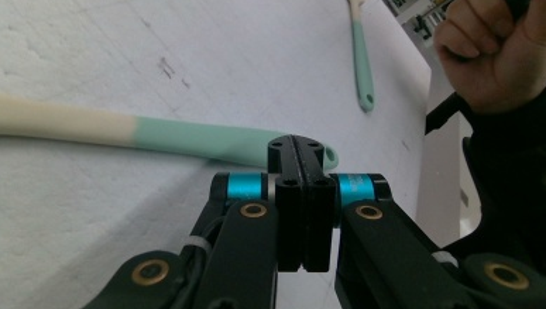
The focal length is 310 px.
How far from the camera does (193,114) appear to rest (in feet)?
0.393

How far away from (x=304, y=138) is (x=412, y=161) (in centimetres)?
17.8

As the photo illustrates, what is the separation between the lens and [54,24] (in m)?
0.097

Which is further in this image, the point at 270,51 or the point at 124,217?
the point at 270,51

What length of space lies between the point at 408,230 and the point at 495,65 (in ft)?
0.817

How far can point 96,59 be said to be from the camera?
10.2cm

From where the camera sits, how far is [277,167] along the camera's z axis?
0.093 m

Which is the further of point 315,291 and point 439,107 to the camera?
point 439,107

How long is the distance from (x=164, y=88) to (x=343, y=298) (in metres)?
0.093

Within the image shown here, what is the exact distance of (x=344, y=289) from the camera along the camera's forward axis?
0.234ft

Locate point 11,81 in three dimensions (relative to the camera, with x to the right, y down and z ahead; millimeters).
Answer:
(-73, -20, 82)

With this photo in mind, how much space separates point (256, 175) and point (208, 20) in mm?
103

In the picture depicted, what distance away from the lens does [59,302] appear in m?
0.071

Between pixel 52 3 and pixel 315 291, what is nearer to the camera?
pixel 52 3

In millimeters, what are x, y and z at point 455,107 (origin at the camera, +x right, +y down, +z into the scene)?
(203, -52, 346)

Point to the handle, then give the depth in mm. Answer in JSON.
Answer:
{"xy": [206, 137], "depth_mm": 115}

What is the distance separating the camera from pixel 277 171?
95 millimetres

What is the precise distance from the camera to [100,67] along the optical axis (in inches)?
4.01
